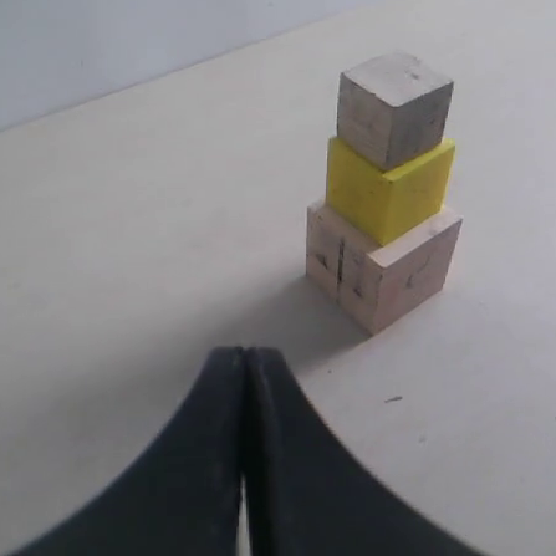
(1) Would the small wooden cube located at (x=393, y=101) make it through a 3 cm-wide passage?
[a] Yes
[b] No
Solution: b
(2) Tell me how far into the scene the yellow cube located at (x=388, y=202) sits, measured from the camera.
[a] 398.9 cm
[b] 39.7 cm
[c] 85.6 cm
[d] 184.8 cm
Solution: b
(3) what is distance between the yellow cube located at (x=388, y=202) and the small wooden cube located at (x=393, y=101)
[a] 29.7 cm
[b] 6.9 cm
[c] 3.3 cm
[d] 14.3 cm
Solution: b
